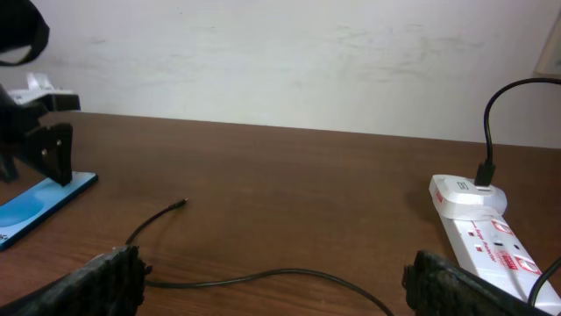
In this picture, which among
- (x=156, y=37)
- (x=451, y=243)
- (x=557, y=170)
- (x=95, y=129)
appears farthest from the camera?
(x=95, y=129)

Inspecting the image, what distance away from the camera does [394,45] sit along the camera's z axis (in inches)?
19.94

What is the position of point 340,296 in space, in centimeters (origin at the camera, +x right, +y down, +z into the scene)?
(6.1, 13.5, 27.4)

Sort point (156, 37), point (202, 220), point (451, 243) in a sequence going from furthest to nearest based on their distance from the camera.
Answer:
point (156, 37)
point (202, 220)
point (451, 243)

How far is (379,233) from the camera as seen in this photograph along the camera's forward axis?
348mm

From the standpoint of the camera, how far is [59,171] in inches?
14.01

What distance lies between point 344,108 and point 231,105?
0.797 ft

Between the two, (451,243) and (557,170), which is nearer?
(451,243)

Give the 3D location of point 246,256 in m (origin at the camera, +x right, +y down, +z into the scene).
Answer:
(-0.035, 0.111, 0.316)

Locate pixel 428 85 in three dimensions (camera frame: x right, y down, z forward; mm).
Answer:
(280, -133, 527)

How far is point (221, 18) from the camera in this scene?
547 millimetres

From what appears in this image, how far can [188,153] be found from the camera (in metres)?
0.532

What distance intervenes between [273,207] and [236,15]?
0.376 m

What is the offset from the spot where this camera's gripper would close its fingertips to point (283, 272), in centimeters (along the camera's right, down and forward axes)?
(0.6, 8.6, 20.4)

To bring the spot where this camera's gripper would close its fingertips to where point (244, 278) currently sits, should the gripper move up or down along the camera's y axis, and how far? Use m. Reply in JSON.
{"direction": "down", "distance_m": 0.090}

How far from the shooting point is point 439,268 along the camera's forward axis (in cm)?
7.8

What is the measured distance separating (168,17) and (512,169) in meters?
0.693

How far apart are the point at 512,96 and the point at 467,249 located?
377mm

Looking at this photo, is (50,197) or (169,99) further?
(169,99)

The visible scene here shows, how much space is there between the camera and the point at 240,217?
1.228 feet

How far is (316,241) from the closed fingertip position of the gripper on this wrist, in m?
0.255

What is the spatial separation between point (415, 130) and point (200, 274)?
486 millimetres

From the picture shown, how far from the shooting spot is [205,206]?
395mm

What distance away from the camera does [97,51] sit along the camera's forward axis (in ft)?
2.084

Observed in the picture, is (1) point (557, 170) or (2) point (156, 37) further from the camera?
(2) point (156, 37)

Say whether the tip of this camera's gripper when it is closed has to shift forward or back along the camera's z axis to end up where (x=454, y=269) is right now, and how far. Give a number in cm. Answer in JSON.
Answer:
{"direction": "back", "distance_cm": 2.0}

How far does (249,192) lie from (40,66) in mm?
656
